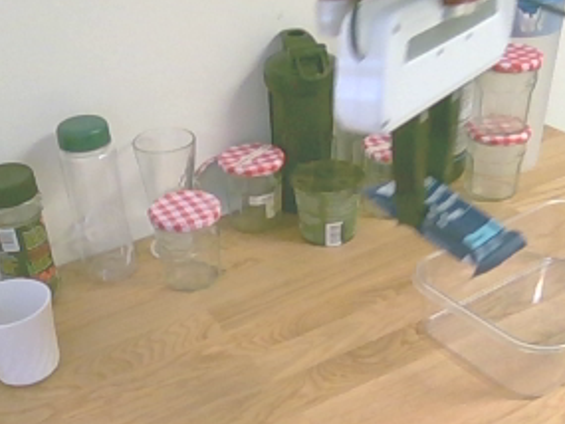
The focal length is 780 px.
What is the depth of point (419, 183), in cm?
57.1
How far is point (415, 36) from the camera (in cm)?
49.5
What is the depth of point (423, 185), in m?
0.576
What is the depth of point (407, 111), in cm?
51.0
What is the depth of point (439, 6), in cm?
50.2
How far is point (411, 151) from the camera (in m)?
0.558
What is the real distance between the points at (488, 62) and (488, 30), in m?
0.025
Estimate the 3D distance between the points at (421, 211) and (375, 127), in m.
0.115
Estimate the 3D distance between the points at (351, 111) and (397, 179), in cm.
10.5
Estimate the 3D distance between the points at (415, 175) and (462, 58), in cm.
8.6
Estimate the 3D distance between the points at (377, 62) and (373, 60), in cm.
0.3
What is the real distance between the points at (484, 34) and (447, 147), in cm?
8.3
